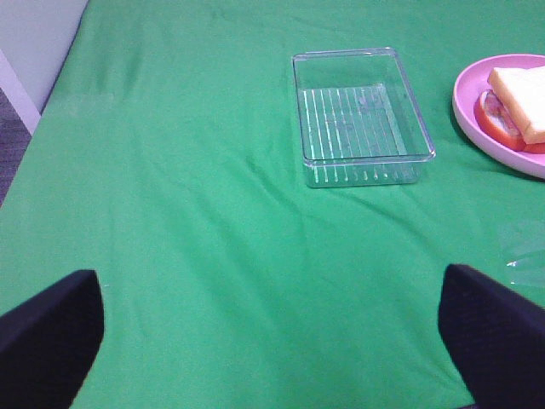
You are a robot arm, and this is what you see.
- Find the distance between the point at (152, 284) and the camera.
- Around 38.8 centimetres.
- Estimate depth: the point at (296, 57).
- Its depth is about 54.4 centimetres.
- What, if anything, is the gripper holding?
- Nothing
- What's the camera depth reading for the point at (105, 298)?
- It's roughly 38.1 centimetres from the lens.
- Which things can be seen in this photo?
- A green cloth-like surface, a wire rack or basket, a pink dish with red and pale items on it, a partly visible clear object and two dark gripper fingers.
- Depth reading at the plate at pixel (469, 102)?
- About 52.7 centimetres from the camera.
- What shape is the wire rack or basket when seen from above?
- Roughly rectangular
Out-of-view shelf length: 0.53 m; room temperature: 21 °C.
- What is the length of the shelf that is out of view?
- The out-of-view shelf is 0.53 m long.
